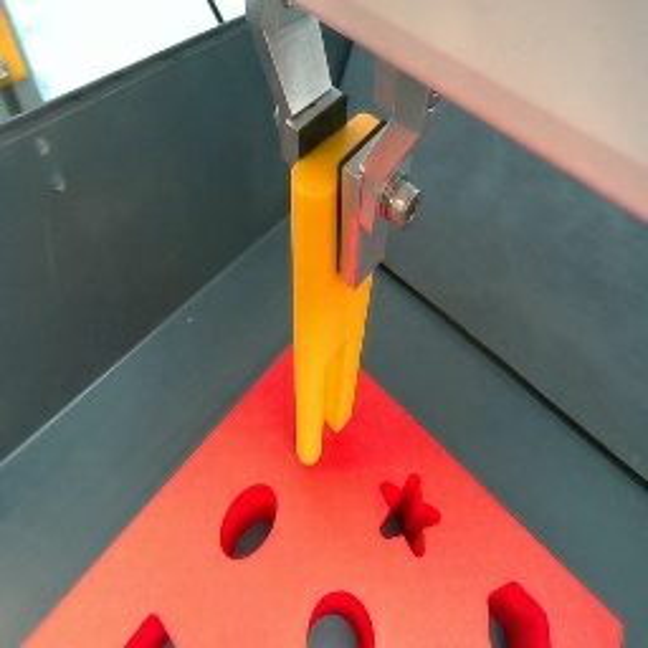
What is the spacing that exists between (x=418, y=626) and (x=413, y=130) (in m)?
0.19

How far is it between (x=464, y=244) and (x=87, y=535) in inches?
13.61

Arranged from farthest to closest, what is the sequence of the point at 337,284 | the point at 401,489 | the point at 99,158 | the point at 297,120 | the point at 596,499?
the point at 596,499
the point at 99,158
the point at 401,489
the point at 337,284
the point at 297,120

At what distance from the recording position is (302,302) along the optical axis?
0.15 metres

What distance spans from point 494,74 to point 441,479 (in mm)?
215

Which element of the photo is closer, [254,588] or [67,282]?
[254,588]

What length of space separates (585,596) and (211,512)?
214 millimetres

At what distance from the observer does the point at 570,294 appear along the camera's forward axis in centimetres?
32.0

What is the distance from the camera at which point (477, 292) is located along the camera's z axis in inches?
13.98

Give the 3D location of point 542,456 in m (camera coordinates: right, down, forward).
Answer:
(0.180, 0.080, 0.313)

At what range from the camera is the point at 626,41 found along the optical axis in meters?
0.06

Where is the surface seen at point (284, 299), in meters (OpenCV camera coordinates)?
(-0.030, -0.017, 0.376)

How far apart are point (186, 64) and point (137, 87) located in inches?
1.60

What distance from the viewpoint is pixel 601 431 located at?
311 millimetres

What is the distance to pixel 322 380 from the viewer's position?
186mm

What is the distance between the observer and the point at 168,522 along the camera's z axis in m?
0.22

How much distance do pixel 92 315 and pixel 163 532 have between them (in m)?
0.15

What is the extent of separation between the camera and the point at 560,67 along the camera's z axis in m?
0.06

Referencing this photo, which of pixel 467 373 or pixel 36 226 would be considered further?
pixel 467 373

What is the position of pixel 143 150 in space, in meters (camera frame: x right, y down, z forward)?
(-0.131, -0.098, 0.297)

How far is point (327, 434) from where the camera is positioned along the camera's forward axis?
10.11 inches

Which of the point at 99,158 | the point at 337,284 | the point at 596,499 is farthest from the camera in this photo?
the point at 596,499

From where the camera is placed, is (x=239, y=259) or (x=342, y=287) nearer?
(x=342, y=287)
